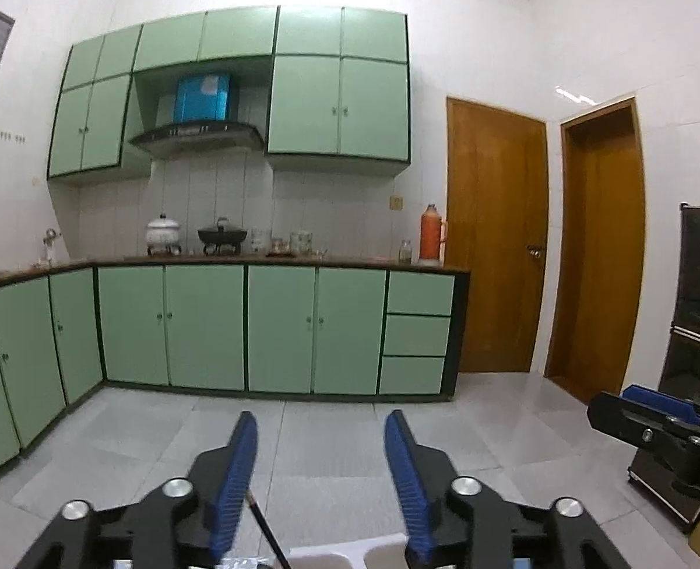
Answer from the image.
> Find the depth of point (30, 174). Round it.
149 centimeters
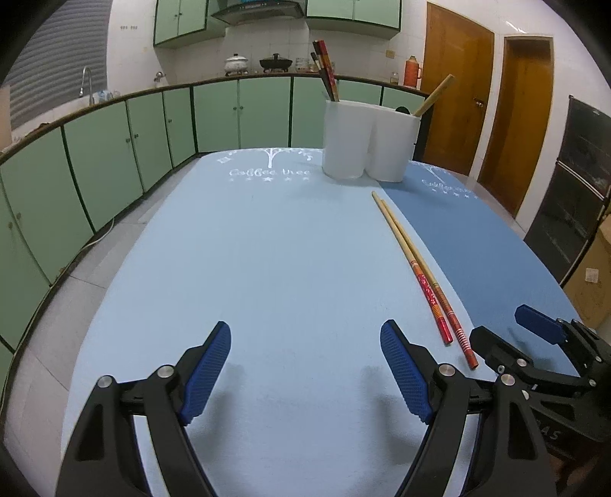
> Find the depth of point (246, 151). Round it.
43 centimeters
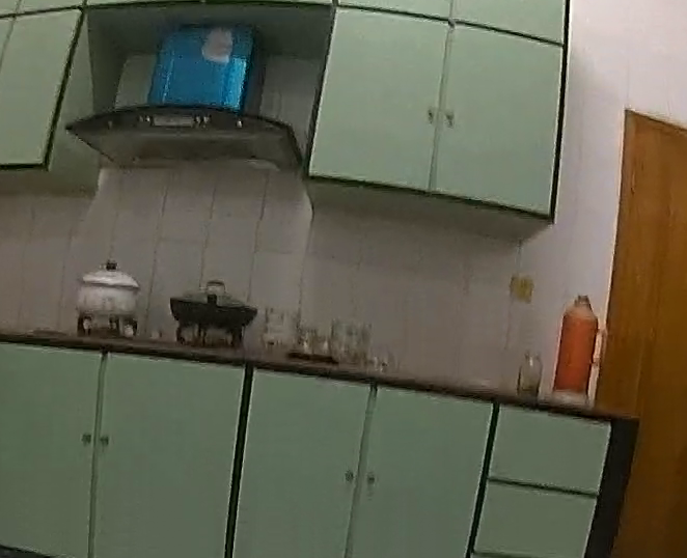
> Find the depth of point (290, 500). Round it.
179 centimeters
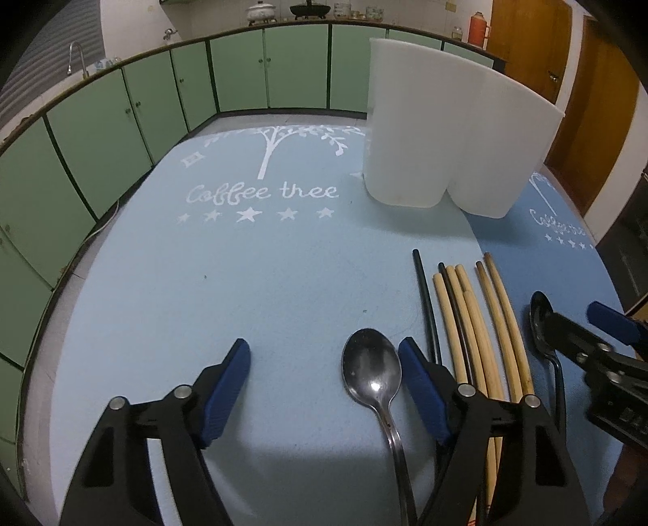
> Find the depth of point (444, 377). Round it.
8 centimeters
